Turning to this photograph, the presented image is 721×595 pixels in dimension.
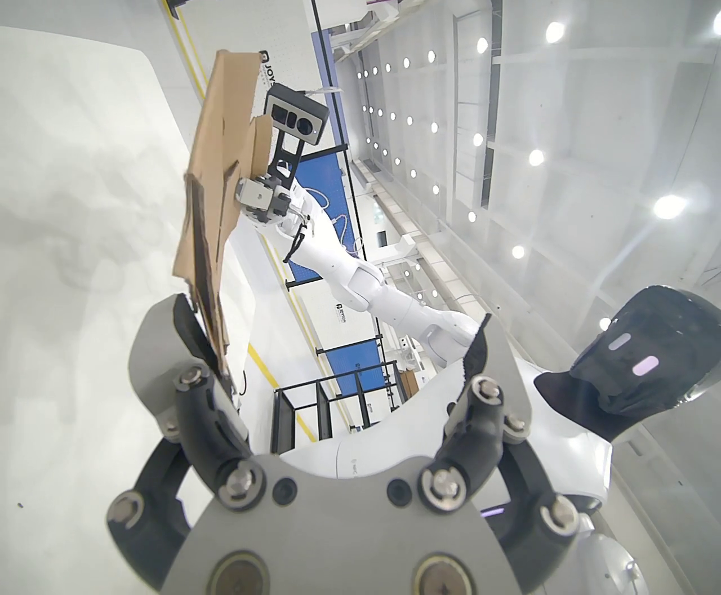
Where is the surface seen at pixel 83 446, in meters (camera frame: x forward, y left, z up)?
(0.221, 0.232, -0.128)

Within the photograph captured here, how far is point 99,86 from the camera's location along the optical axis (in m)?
0.32

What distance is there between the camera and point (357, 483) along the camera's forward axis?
2.30 inches

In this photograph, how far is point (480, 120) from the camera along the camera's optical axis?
12.146ft

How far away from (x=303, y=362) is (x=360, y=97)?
224.55 inches

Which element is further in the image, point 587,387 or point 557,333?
point 557,333

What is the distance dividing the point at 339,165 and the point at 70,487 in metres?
3.03

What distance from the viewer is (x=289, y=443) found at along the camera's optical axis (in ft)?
7.09

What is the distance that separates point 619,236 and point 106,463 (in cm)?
365.2

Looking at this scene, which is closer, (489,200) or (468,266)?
(489,200)

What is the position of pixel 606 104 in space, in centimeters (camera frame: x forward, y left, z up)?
(211.5, -229.5, 173.3)

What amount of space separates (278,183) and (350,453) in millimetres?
520

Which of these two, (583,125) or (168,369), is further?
(583,125)

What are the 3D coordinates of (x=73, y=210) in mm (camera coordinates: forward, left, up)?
(264, 285, 97)

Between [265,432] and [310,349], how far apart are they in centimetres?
197.5

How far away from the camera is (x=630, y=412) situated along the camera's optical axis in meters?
0.40

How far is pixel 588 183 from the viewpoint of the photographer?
2537mm

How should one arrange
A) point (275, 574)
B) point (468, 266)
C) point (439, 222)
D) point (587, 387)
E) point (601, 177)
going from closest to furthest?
point (275, 574)
point (587, 387)
point (601, 177)
point (468, 266)
point (439, 222)

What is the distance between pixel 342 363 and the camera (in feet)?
13.58

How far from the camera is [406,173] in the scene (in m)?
5.99

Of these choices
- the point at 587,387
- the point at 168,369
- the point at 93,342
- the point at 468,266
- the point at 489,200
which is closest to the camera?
the point at 168,369

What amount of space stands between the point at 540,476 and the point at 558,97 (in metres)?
3.86

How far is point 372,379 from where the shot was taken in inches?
137.02
